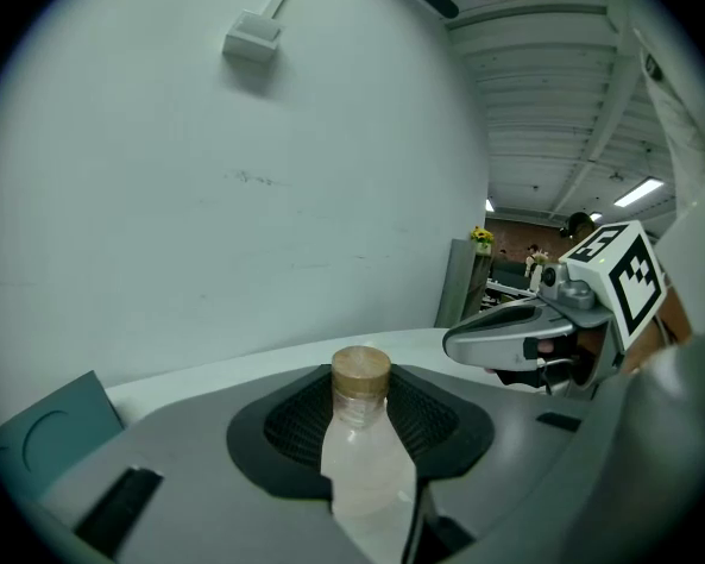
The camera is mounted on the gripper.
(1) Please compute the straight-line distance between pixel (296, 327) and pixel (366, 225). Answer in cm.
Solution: Roughly 29.8 centimetres in a straight line.
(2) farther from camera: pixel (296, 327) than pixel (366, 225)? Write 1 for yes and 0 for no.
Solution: 0
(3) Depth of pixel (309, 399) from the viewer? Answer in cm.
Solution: 7.4 centimetres, roughly.
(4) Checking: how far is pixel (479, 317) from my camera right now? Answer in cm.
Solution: I'd estimate 14.4 centimetres.
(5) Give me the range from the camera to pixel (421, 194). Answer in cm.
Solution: Its depth is about 58.5 centimetres.
